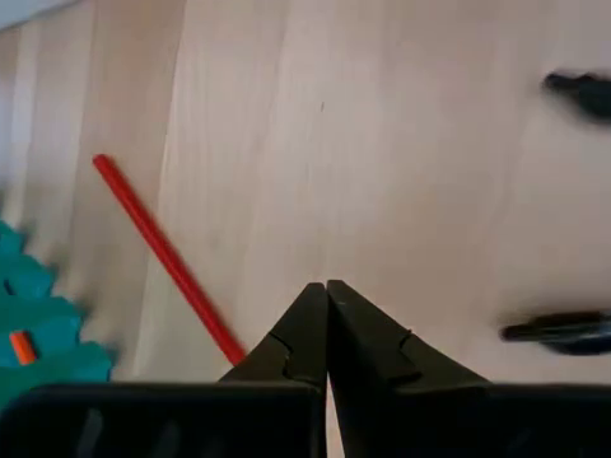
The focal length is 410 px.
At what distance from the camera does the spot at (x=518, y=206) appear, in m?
Approx. 0.15 m.

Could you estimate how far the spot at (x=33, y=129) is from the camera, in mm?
Approx. 198 mm.

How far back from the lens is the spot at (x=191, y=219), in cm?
Approx. 18 cm.

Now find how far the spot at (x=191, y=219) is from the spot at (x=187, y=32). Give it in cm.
Approx. 8 cm.

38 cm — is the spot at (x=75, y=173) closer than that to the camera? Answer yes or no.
Yes.

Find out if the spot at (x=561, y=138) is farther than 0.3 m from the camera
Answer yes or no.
No.

